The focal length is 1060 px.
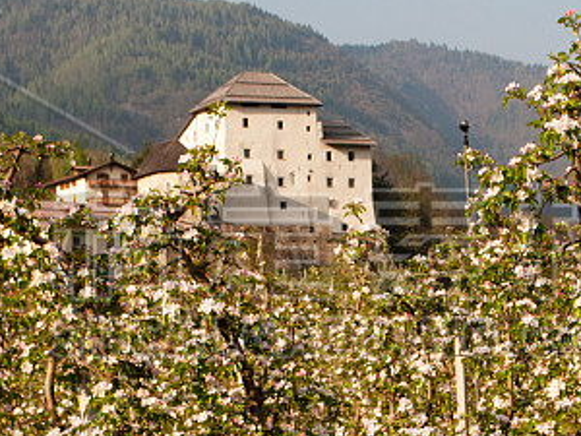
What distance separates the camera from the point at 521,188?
8684 millimetres

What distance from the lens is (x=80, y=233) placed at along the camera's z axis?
36.9ft

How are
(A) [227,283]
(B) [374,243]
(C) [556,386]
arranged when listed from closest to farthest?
1. (C) [556,386]
2. (A) [227,283]
3. (B) [374,243]

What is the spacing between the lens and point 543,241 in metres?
9.33

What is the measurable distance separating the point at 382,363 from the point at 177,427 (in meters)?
2.52

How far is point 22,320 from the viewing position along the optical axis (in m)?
10.7

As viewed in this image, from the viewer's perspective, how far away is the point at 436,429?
9.89 metres

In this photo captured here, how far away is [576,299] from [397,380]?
138 inches

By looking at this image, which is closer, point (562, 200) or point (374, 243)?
point (562, 200)

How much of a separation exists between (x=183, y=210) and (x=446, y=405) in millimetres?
4121

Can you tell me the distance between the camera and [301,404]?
10.1 m

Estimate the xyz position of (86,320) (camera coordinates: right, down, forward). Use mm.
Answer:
(-1977, 1003, 10342)

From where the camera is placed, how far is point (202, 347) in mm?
9517

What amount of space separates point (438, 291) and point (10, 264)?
4623 mm

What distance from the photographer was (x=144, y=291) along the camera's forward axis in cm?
956

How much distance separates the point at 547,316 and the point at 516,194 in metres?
1.48

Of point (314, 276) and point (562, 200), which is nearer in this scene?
point (562, 200)

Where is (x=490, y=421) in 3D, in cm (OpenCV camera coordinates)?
(191, 193, 989)

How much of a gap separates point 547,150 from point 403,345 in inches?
148

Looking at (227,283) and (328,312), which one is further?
(328,312)

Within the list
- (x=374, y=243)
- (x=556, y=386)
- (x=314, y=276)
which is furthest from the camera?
(x=314, y=276)

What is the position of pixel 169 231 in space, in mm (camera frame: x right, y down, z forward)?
(-1113, 132, 9860)

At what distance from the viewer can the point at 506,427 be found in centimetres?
995
